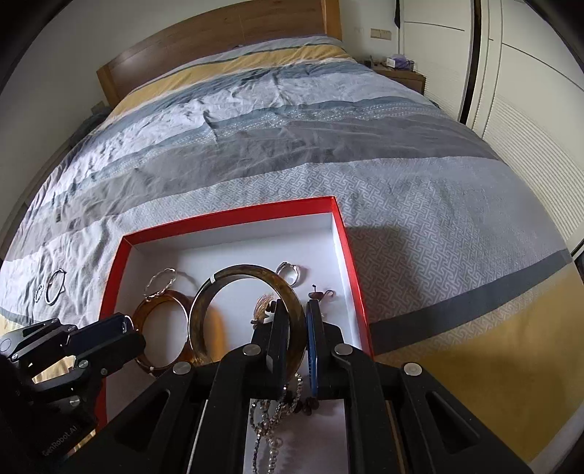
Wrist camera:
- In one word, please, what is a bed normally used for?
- Sleeping
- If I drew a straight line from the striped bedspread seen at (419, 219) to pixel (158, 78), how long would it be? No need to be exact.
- Around 1.53 meters
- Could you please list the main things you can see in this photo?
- I can see a bed with a striped cover, a red-edged box holding bangles and other jewellery, a pair of hoops on the bed, and a black gripper.
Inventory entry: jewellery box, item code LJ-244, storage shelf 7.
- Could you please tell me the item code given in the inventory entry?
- The item code given in the entry is LJ-244.
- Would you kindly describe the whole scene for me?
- A black gripper is reaching over an open box with red edges and a white inside, which holds bangles and other jewellery. The box rests on a bed with a striped cover in grey, white and yellowish tones. A wooden headboard and pale walls are visible in the background.
